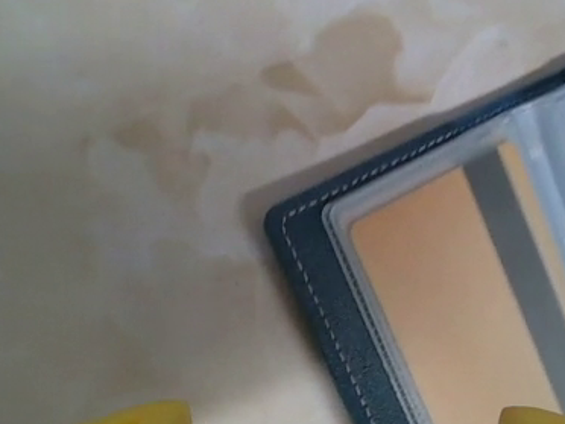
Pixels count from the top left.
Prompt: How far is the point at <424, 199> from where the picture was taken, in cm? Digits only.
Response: 14.3

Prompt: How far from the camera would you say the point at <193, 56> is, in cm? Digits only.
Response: 13.6

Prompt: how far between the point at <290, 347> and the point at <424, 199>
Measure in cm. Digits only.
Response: 4.8

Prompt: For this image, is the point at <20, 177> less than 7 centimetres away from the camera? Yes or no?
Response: no

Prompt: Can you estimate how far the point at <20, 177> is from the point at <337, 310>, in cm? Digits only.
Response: 7.2

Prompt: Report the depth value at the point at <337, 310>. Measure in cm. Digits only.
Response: 13.6

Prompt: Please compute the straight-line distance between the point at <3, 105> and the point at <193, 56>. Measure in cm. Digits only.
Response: 4.0

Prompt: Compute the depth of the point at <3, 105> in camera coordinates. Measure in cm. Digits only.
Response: 12.3

